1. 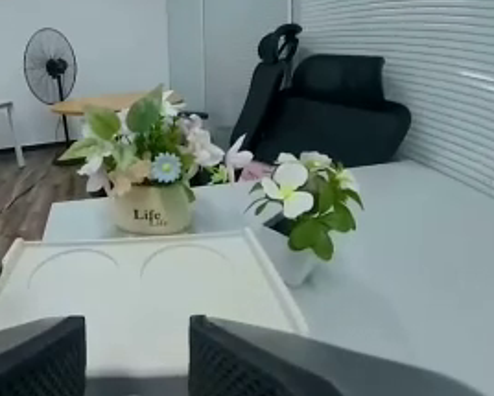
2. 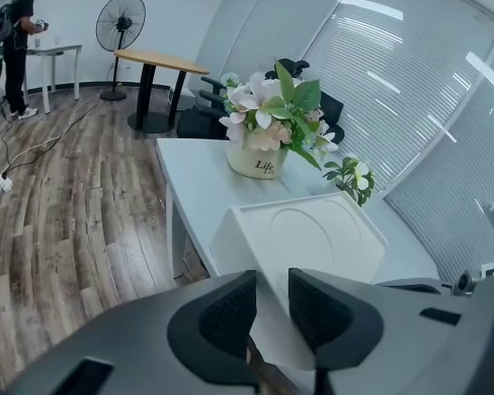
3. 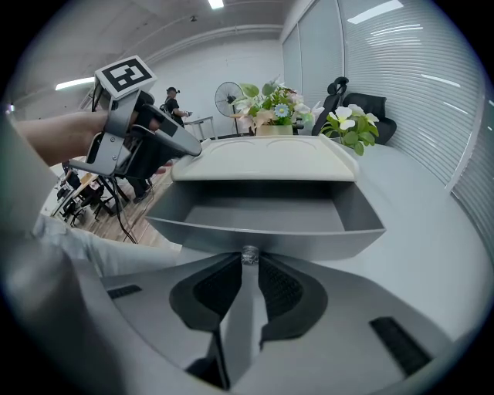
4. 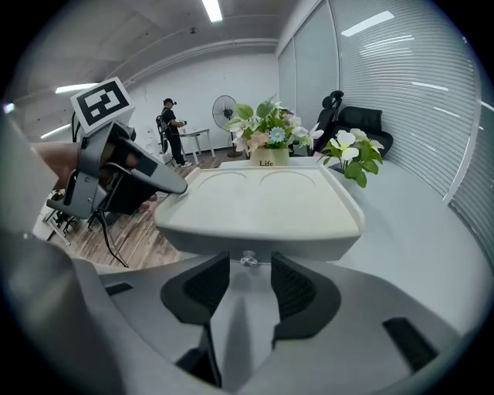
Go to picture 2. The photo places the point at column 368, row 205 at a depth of 51.5 cm.
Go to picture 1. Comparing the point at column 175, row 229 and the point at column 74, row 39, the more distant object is the point at column 74, row 39.
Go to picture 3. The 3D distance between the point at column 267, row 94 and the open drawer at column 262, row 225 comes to 31.9 cm.
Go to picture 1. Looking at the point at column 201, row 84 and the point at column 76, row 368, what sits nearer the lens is the point at column 76, row 368.
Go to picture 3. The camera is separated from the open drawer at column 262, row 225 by 15.0 cm.
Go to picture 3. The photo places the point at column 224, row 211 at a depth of 17.3 cm.
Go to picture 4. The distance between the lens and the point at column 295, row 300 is 6.5 cm.
